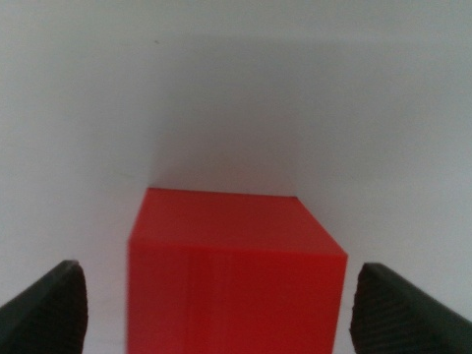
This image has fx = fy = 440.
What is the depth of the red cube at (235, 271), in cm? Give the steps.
Real size: about 5.4 cm
Edges: (129, 271), (344, 271)
Apparent size = 344 - 129 = 215 px
Distance = focal length * real size / apparent size = 440 * 5.4 / 215 = 11.1 cm
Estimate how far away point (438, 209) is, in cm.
15.2
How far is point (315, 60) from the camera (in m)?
0.138
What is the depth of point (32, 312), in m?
0.087
